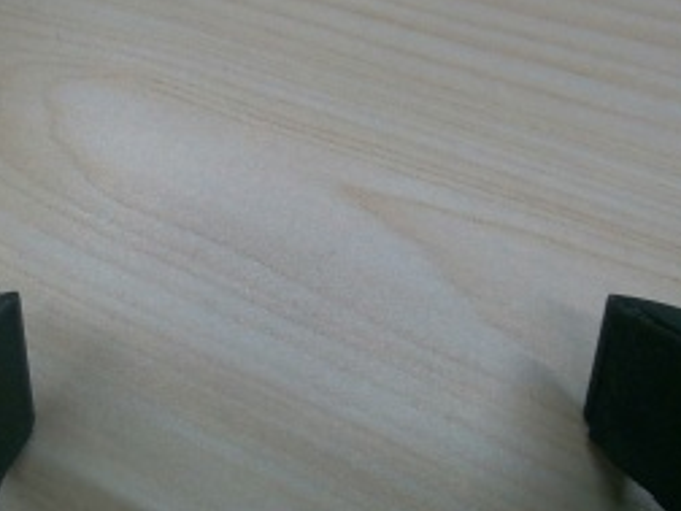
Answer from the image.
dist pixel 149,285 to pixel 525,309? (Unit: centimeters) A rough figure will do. About 7 centimeters.
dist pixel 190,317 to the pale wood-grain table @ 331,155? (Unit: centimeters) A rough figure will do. About 5 centimeters.
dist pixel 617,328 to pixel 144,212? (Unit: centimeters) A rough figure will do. About 8 centimeters.
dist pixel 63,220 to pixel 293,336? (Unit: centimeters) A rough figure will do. About 5 centimeters.
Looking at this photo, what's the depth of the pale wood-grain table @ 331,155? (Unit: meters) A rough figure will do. About 0.13 meters.
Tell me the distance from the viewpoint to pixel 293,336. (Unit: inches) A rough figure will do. About 4 inches.
